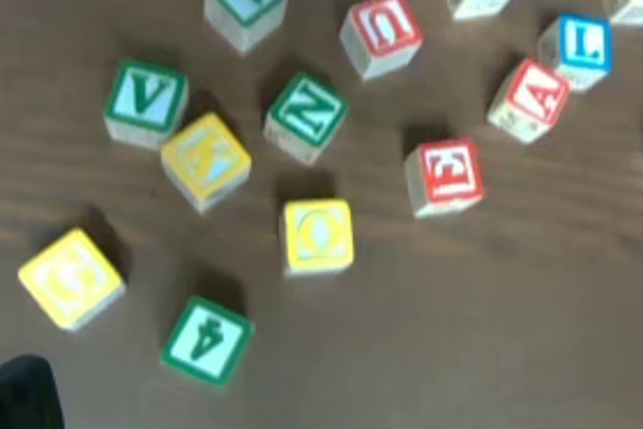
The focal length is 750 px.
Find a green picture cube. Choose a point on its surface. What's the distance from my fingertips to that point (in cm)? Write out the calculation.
Where the fingertips would meet: pixel (405, 400), depth: about 9.5 cm
Green picture cube: pixel (206, 349), depth: about 31.6 cm
Forward = object depth - fingertip depth = 31.6 - 9.5 = 22.1 cm
Right of the fingertips: about -8.6 cm
Down from the fingertips: about 5.7 cm
Straight-line distance = sqrt(forward^2 + right^2 + down^2) = sqrt(22.1^2 + (-8.6)^2 + 5.7^2) = 24.4 cm
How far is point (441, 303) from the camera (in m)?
0.38
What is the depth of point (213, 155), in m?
0.34
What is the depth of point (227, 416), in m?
0.34
